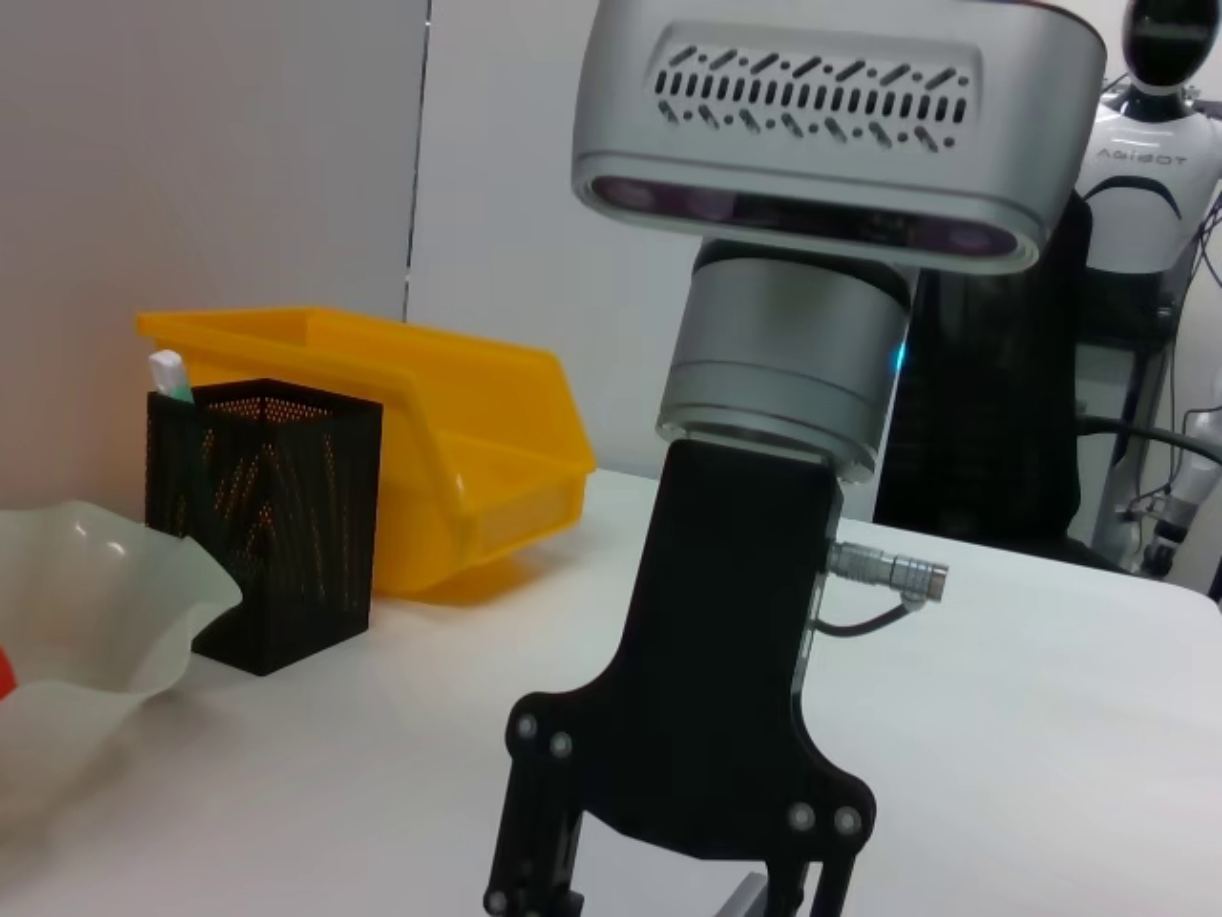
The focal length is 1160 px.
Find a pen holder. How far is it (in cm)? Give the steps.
Location: (260, 469)
Endpoints: (148, 524), (376, 529)
Apparent size = √((376 − 148)² + (529 − 524)²) = 228 px
Actual size ≈ 9.6 cm
Distance from the camera = focal length × actual size ÷ apparent size = 1160 × 9.6 ÷ 228 = 48.8 cm
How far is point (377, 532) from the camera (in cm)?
58.0
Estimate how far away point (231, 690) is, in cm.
47.4
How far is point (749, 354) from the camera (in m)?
0.21
